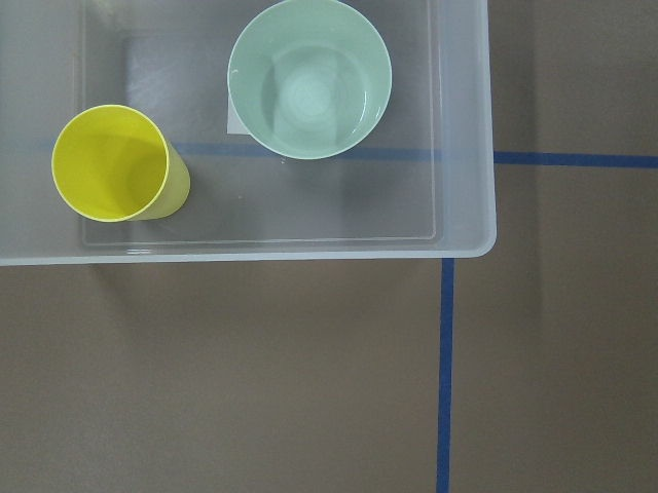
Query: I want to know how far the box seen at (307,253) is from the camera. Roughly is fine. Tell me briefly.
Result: About 29 centimetres from the camera.
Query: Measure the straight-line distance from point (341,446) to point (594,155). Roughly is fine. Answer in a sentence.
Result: I get 31 centimetres.
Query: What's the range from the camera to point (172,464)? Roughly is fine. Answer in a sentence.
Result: That's 38 centimetres.
